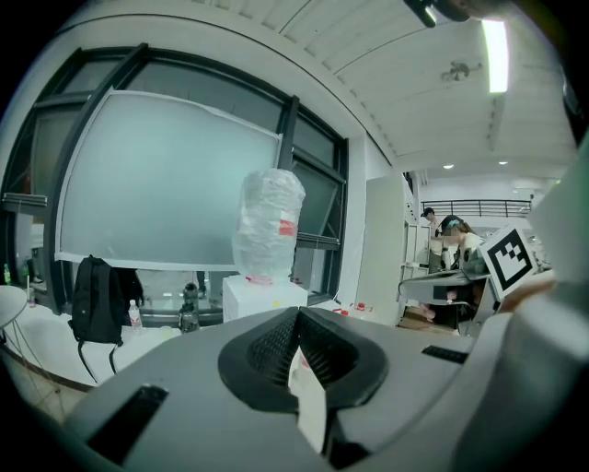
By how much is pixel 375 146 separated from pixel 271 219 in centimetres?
229.4

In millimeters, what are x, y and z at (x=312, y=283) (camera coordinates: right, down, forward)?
(206, 621, 1792)

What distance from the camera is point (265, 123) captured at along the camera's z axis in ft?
3.69

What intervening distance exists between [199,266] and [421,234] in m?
2.15

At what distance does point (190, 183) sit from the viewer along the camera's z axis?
0.78m

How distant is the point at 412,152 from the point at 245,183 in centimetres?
311.8

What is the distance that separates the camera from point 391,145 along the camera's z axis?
1.97 m

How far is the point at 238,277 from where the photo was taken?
0.59 metres

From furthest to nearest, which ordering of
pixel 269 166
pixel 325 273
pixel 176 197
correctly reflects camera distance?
pixel 325 273
pixel 269 166
pixel 176 197

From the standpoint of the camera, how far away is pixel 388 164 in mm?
2161

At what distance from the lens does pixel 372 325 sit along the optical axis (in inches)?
2.80

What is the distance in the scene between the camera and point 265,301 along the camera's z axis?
1.497 feet

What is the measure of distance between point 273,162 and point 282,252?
3.219 ft

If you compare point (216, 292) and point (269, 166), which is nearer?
point (216, 292)

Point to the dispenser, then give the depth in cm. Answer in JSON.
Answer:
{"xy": [261, 296], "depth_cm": 45.7}

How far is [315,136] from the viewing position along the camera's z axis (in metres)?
1.54

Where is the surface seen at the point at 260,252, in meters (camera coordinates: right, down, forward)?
(-0.129, 0.055, 0.488)

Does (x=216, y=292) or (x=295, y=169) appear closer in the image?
(x=216, y=292)
